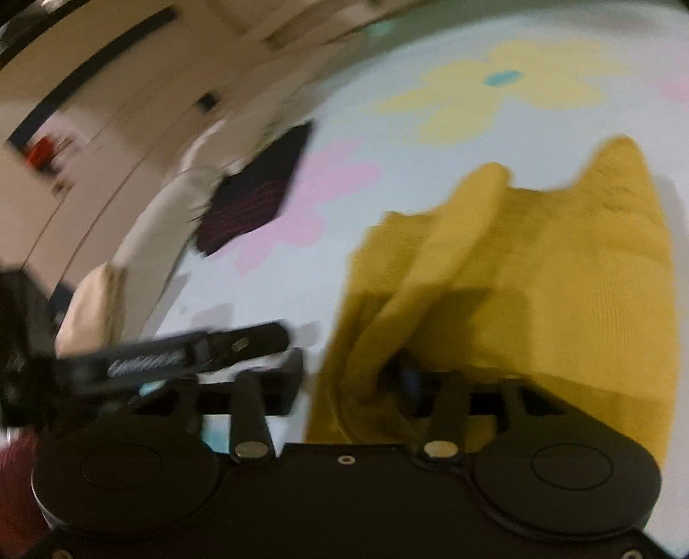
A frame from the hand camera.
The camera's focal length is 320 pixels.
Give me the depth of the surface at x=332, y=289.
Depth: 24.5 cm.
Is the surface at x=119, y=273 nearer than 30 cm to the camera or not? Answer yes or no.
no
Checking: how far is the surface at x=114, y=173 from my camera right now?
About 62.9 cm.
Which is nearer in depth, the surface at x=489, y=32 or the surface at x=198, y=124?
Looks like the surface at x=489, y=32.
